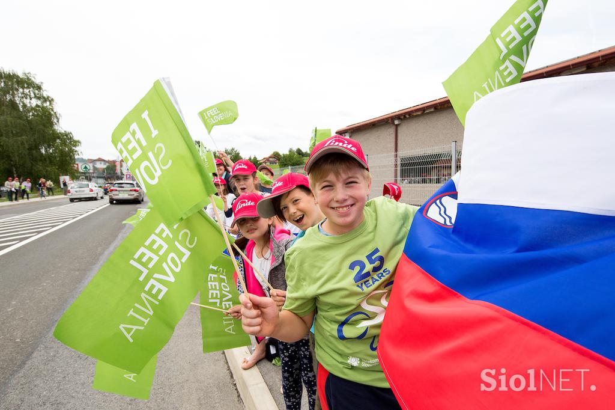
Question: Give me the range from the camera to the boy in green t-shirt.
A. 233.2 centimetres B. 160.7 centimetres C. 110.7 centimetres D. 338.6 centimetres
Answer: C

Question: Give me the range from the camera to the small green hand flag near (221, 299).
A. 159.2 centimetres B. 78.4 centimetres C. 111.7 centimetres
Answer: A

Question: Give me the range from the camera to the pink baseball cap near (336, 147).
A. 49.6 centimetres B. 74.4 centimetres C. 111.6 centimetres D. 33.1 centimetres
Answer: C

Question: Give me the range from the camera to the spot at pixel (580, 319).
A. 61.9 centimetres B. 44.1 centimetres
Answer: A

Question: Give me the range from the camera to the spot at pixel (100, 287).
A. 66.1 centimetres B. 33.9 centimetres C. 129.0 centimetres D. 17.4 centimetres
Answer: C

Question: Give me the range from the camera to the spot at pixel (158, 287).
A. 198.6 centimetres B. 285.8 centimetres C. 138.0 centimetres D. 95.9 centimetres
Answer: C

